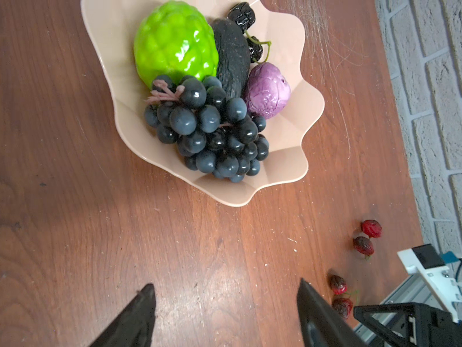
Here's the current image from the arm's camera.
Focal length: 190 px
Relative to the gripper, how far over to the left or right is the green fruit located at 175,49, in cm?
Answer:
Left by 4.0cm
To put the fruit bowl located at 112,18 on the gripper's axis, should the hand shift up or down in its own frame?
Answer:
Up
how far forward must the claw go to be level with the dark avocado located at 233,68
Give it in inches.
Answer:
About 6.8in
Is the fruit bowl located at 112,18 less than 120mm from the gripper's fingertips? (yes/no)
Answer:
No
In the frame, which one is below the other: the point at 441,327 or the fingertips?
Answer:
The point at 441,327
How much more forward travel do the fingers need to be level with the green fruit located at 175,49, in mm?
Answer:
About 119mm
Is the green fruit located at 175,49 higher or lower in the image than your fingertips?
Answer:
Higher
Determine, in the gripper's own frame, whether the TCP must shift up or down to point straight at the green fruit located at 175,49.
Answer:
Up
